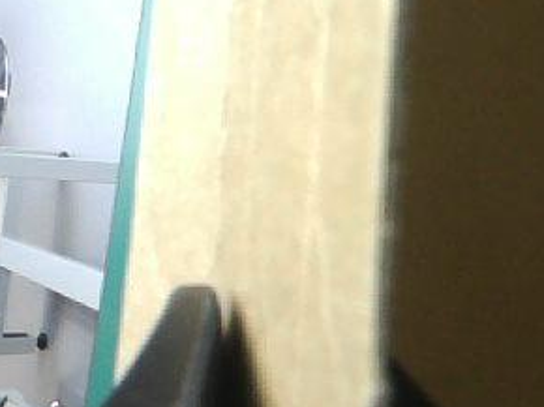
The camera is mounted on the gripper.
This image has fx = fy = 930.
* **closer: the point at (x=57, y=362) or the point at (x=308, y=361):** the point at (x=308, y=361)
* **closer: the point at (x=62, y=391) or the point at (x=100, y=167):** the point at (x=100, y=167)
* **Distance (the point at (x=98, y=235), the point at (x=62, y=370)):** 0.42 m
* **the point at (x=98, y=235) z distance from camera:** 2.61 m
* **the point at (x=68, y=312) / the point at (x=57, y=362) distance:** 0.16 m
